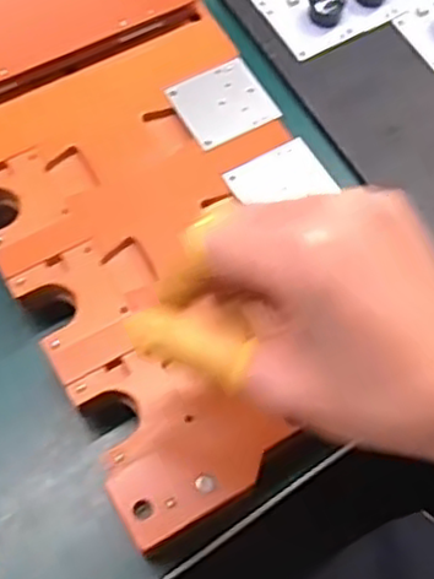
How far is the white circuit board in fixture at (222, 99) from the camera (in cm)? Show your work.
Endpoints: (182, 122), (261, 85)
Real size: about 4.6 cm
Size in pixels = sqrt((261 - 182)^2 + (122 - 85)^2) = 87 px
Focal length: about 800 px
Distance = focal length * real size / size in pixels = 800 * 4.6 / 87 = 42.3 cm
